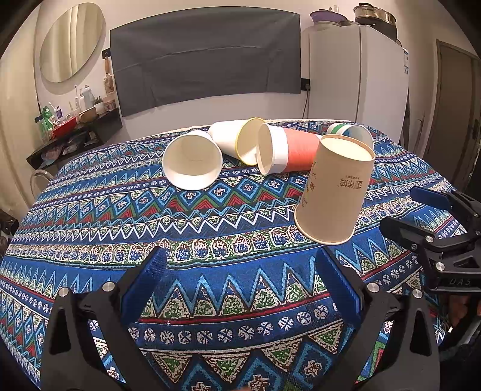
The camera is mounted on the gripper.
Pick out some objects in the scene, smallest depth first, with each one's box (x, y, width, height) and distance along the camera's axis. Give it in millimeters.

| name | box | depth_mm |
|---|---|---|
| beige paper cup | [294, 134, 81, 111] | 144 |
| red and white cup | [256, 125, 65, 51] | 214 |
| white paper cup | [162, 130, 61, 61] | 241 |
| white paper cup | [208, 118, 59, 47] | 245 |
| white paper cup | [327, 123, 47, 26] | 259 |
| black wall shelf | [26, 108, 96, 62] | 748 |

